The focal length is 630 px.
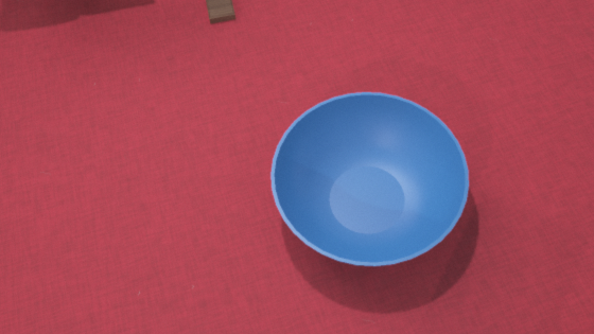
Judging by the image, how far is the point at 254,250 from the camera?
23.36 inches

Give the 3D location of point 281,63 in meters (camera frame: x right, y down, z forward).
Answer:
(-0.017, -0.116, 0.701)

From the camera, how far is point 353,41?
0.710m

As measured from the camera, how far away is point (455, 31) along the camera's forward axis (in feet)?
2.330

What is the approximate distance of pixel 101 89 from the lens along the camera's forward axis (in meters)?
0.696

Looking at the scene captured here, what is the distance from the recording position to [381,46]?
0.705 metres

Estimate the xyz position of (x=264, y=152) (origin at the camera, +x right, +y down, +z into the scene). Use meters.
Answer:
(-0.033, -0.015, 0.646)

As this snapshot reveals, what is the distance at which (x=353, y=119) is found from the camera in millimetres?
619

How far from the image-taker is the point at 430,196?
0.593 meters

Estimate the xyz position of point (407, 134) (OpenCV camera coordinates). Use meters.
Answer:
(0.109, -0.032, 0.612)

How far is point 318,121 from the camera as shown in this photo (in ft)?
1.997

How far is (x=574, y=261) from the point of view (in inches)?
22.40
